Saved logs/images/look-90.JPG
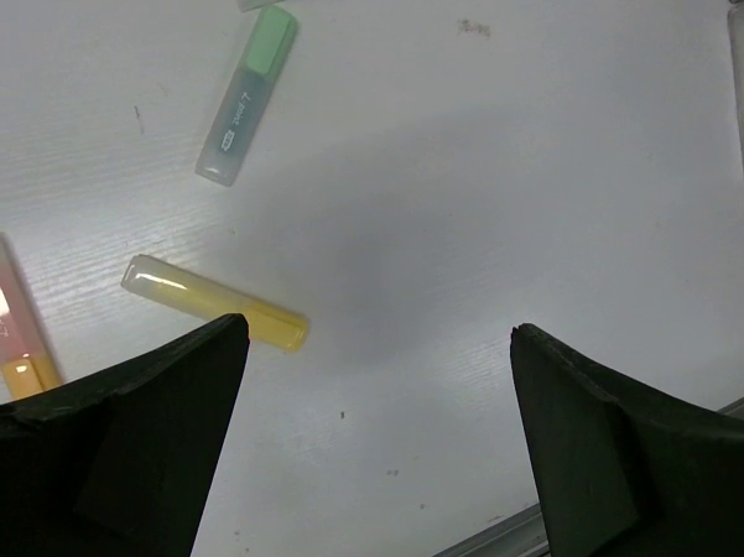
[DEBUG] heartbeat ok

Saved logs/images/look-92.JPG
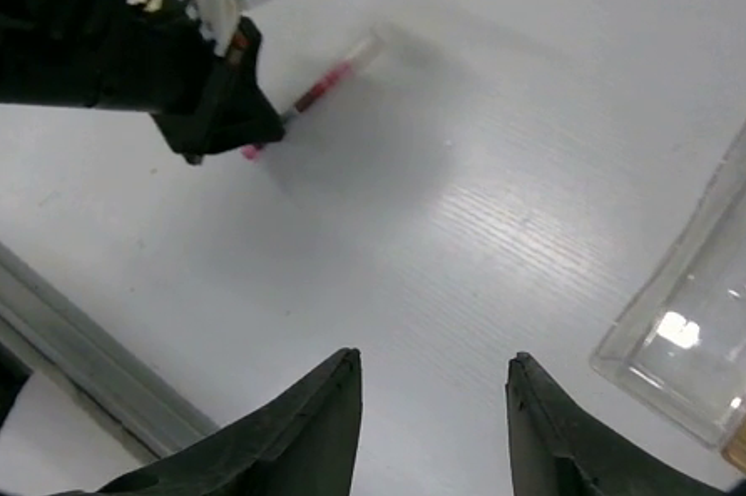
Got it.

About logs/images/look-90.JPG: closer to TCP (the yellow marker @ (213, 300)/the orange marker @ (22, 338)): the yellow marker
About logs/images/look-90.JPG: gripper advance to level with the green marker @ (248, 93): 21 centimetres
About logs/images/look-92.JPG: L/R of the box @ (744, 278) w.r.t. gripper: right
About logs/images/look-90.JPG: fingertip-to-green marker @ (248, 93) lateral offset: left by 9 centimetres
